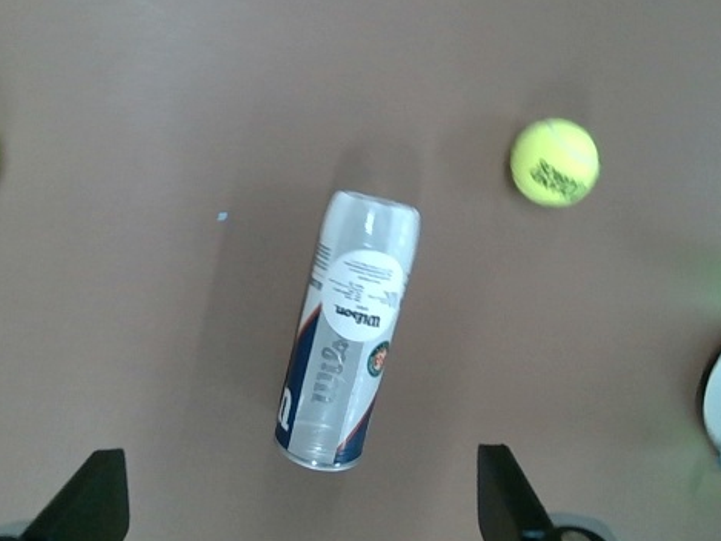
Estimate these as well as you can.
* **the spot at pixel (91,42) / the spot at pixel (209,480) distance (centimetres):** 37.1
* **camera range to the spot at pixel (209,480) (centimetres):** 52.5
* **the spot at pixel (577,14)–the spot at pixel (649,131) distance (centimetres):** 12.9
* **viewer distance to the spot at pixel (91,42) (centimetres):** 41.4
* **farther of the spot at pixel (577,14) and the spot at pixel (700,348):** spot at pixel (700,348)
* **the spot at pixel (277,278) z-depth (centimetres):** 49.4
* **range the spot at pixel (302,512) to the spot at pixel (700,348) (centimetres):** 43.2
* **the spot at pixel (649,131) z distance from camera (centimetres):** 54.3
